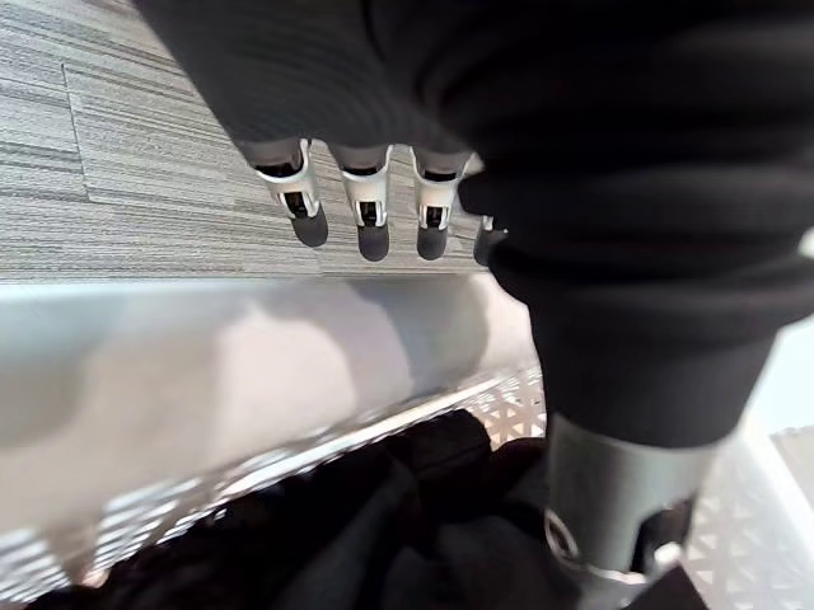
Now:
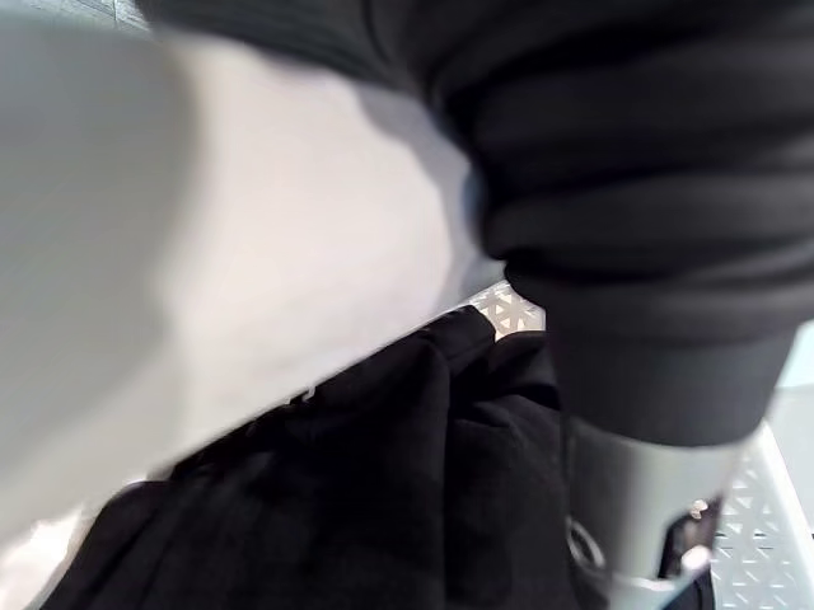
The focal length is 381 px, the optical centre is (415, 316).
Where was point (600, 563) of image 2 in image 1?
on the gripper
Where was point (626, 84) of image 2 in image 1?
on the gripper
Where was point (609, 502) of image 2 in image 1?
on the gripper
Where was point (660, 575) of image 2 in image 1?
on the gripper
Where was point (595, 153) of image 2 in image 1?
on the gripper
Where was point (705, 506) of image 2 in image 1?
on the gripper
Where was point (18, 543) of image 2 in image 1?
out of view
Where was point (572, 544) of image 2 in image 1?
on the gripper
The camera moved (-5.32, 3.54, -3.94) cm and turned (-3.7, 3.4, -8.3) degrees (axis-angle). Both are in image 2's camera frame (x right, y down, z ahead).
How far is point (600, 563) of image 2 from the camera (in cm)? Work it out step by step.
In image 1: it moves with the camera, so can't triangulate
Depth: about 6.8 cm
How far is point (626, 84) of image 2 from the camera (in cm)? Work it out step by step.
In image 1: it moves with the camera, so can't triangulate
Depth: about 3.5 cm
